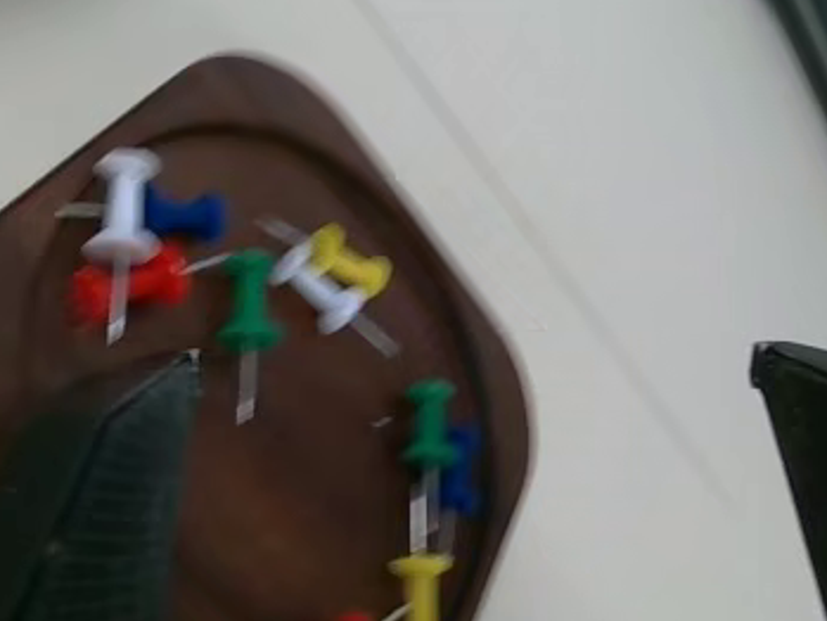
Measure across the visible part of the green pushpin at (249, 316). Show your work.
Physical span ~ 2.6 cm
Endpoints: (249, 250), (249, 418)
Apparent span = 418 - 250 = 168 px
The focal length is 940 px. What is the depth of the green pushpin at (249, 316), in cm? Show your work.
Distance = focal length * physical span / apparent span = 940 * 2.6 / 168 = 14.5 cm
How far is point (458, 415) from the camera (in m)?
0.174
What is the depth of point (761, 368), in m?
0.102
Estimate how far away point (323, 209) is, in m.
0.164
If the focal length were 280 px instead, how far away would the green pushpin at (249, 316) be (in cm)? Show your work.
Distance = focal length * physical span / apparent span = 280 * 2.6 / 168 = 4.3 cm
